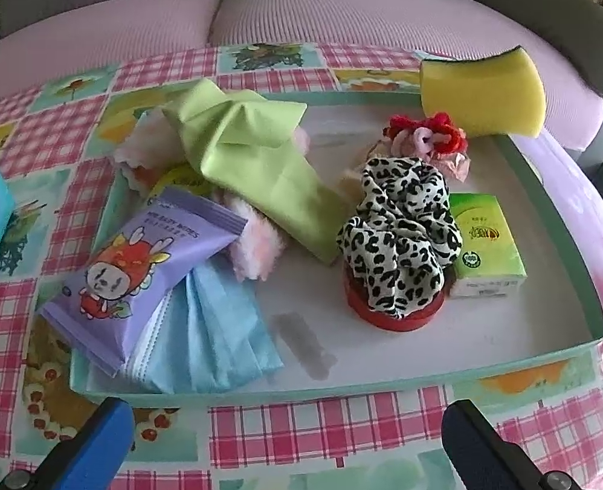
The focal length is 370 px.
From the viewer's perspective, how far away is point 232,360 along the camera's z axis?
0.525 feet

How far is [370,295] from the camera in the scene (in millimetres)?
179

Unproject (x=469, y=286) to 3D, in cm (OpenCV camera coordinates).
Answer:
(9.4, 2.1, 19.3)

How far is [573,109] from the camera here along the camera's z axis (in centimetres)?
57.5

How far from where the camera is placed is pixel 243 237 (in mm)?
187

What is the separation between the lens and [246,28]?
510mm

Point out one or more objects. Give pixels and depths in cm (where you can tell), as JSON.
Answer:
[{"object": "green tissue pack", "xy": [486, 243], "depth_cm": 19.8}, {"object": "green cloth", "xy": [252, 148], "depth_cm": 21.3}, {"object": "leopard scrunchie", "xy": [397, 232], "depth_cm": 18.1}, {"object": "yellow sponge", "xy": [482, 90], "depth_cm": 23.3}, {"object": "shallow teal-rimmed tray", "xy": [556, 348]}, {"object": "purple wipes pack", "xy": [144, 270], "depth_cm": 15.8}]

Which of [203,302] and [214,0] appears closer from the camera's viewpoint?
[203,302]

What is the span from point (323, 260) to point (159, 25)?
1.817 feet

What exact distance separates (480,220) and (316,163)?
12.4 centimetres

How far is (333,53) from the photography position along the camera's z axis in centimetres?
41.4

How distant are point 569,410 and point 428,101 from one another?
232mm

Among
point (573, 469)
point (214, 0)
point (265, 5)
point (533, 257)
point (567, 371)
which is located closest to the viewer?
point (573, 469)

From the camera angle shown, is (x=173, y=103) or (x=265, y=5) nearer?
(x=173, y=103)

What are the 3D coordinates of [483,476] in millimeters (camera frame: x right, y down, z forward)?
(48, 57, 73)

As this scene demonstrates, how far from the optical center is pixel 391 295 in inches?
6.82

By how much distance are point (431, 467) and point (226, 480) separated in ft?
0.33

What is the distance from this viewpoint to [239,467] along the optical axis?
149mm
